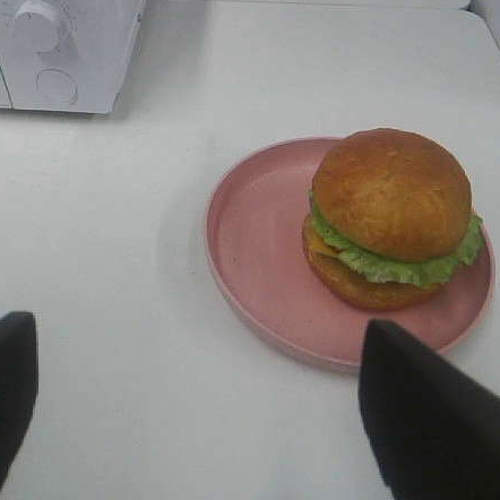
How far is it from the fingertips to the burger at column 394, row 212, in centimeters? A rough figure will do. Format: JSON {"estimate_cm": 25}
What is the remaining forward travel for the fingers to reach the pink round plate at column 256, row 240, in centimeters? A rough figure will do. Format: JSON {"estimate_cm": 29}
Gripper needs to go left or right to reach the pink round plate at column 256, row 240? Format: JSON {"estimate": "right"}
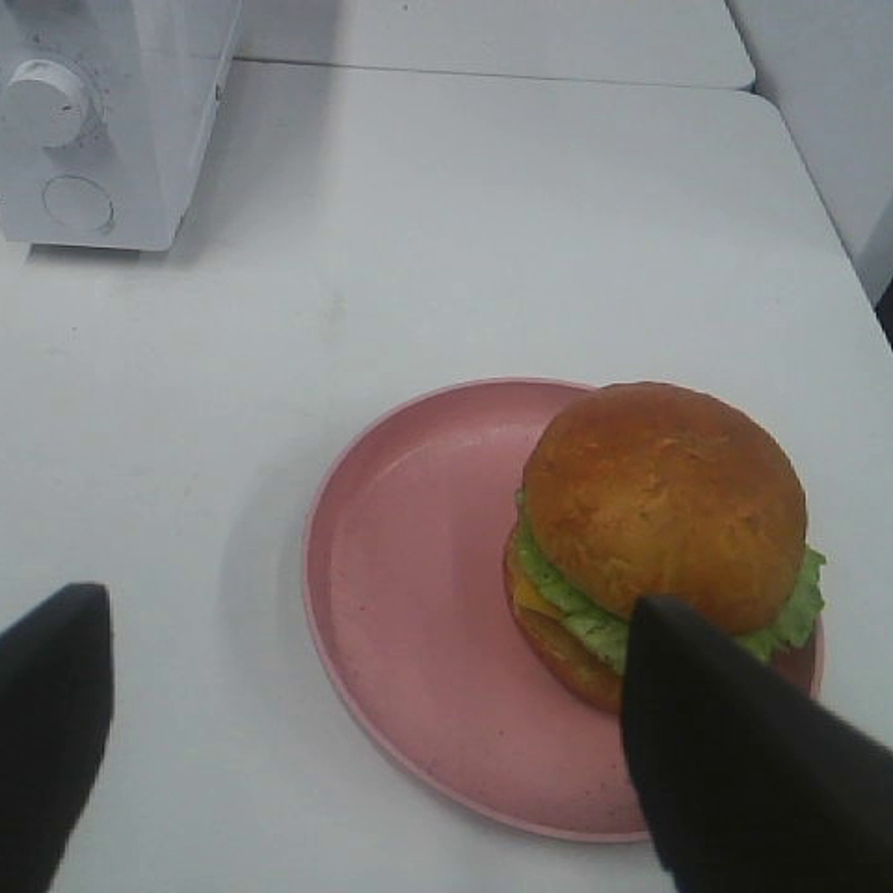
How far is it from the fingertips to the burger, in centimeters? A rough figure will do. Format: JSON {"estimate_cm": 22}
What is the remaining forward travel for the fingers to reach the pink plate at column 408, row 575, in centimeters? A rough figure will do. Format: JSON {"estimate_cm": 24}
Gripper needs to go left or right to reach the pink plate? Format: JSON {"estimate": "right"}
